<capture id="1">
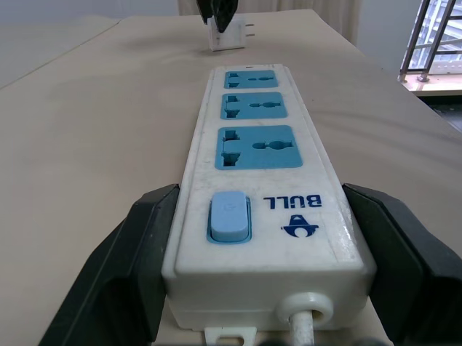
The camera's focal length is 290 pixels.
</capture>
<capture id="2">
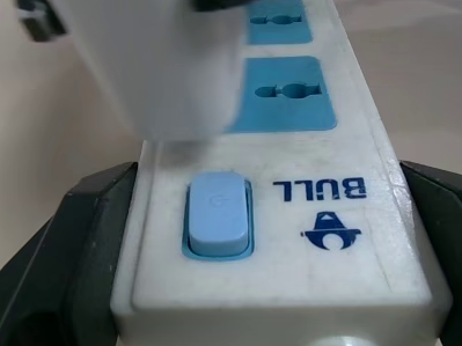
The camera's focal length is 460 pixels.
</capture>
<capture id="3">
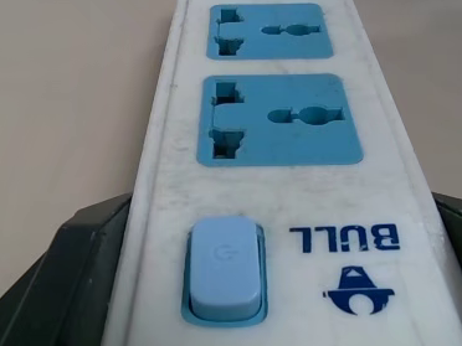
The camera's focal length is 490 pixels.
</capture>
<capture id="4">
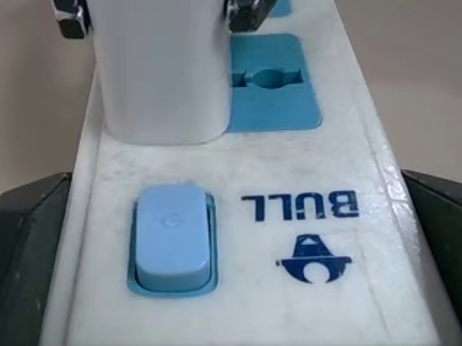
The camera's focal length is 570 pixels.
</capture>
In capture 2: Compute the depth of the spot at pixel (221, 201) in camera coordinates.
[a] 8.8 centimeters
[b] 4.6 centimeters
[a] 8.8 centimeters
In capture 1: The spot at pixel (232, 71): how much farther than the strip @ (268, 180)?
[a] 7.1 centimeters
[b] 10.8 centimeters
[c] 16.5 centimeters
[b] 10.8 centimeters
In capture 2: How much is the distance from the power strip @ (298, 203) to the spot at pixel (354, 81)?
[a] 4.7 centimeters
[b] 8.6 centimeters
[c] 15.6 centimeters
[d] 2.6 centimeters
[a] 4.7 centimeters
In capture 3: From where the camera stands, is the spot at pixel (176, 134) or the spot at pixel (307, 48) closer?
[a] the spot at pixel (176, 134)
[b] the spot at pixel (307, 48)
[a] the spot at pixel (176, 134)
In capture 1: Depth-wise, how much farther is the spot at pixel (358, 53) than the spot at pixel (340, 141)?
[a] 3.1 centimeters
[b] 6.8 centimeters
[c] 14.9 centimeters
[c] 14.9 centimeters
